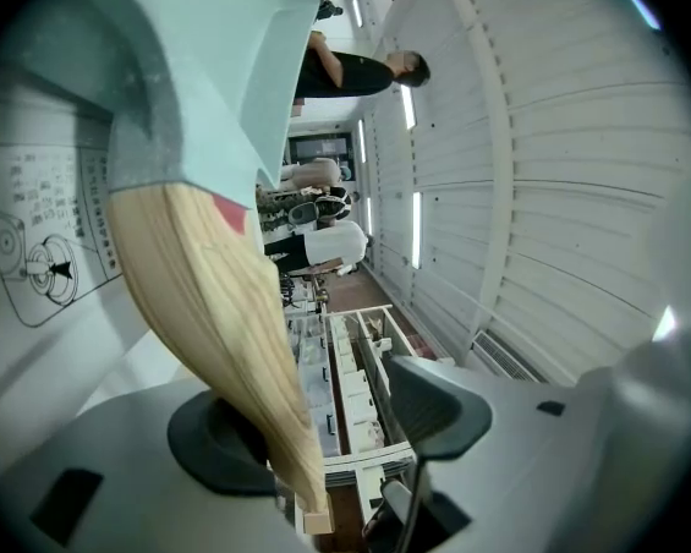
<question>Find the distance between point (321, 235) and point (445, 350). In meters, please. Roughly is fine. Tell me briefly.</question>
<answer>Measured in 3D, the distance from point (321, 235) to point (445, 350) is 2.68 meters.</answer>
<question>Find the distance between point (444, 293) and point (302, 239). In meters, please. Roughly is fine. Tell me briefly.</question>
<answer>Measured in 3D, the distance from point (444, 293) to point (302, 239) is 2.38 meters.</answer>
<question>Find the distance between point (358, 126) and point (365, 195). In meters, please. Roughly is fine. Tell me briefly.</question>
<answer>Measured in 3D, the distance from point (358, 126) to point (365, 195) is 2.01 meters.</answer>
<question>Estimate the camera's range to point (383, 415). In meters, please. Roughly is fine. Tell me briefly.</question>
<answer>The depth of point (383, 415) is 1.78 meters.</answer>
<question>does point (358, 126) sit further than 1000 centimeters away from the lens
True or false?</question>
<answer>False</answer>
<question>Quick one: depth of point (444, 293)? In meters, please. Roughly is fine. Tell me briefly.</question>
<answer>Point (444, 293) sits 2.86 meters from the camera.</answer>
